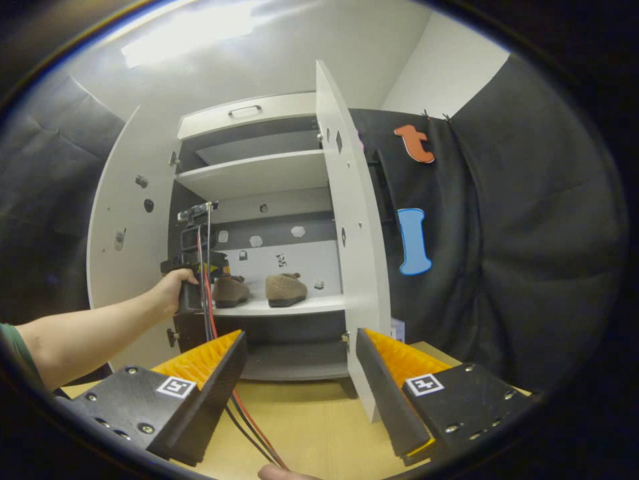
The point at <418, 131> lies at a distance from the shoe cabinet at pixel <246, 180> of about 95 cm.
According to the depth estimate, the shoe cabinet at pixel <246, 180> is 68 cm from the camera.
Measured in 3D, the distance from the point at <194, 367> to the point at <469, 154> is 134 cm.
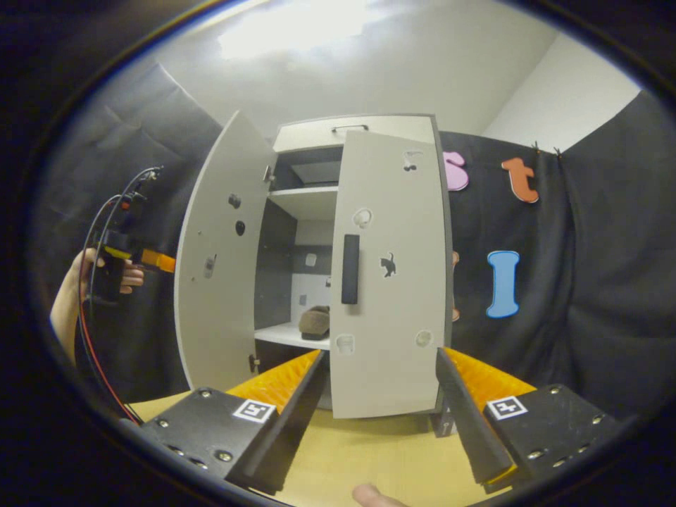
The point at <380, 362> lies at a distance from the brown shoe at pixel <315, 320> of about 22 cm.
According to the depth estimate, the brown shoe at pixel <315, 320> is 57 cm from the camera.
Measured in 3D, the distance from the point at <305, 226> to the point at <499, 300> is 87 cm.
